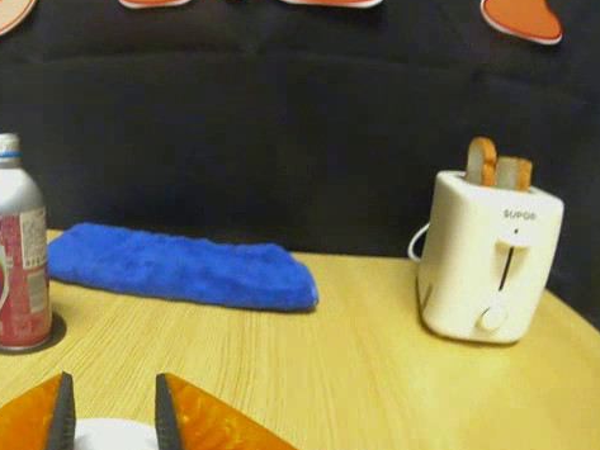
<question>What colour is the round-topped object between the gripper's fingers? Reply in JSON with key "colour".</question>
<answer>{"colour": "white"}</answer>
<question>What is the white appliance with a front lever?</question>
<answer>a toaster</answer>
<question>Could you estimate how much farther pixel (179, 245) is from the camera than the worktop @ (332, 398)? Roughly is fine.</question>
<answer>287 mm</answer>
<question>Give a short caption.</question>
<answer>Robot gripper facing a tabletop kitchen scene</answer>
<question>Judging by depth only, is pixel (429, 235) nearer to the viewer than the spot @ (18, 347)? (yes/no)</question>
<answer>No</answer>
